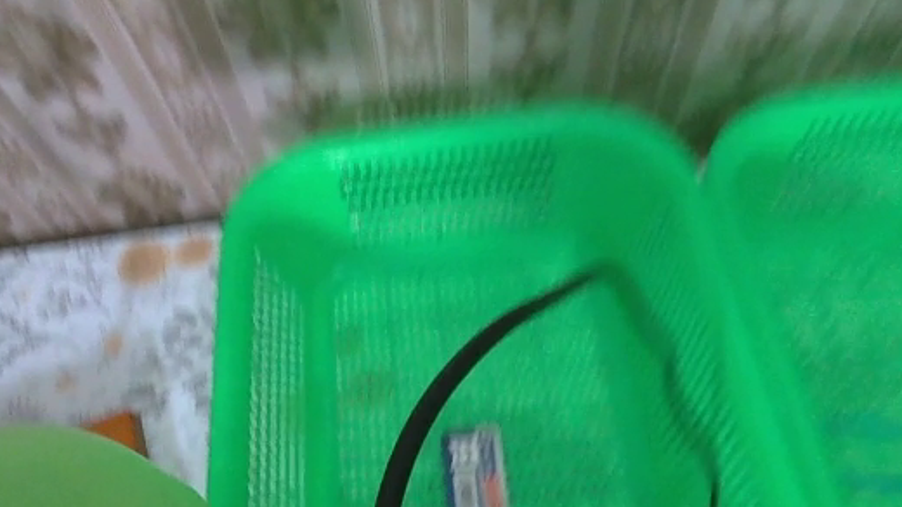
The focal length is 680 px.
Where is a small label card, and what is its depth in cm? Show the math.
Pixel: (474, 473)
Endpoints: (444, 478), (505, 473)
Span in the image = √((505 − 444)² + (478 − 473)²) = 61 px
Actual span ≈ 3.6 cm
Distance from the camera = focal length × actual span ÷ span in the image = 680 × 3.6 ÷ 61 = 40.1 cm
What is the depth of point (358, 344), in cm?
44.8
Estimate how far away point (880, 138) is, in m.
0.388
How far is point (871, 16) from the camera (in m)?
0.393
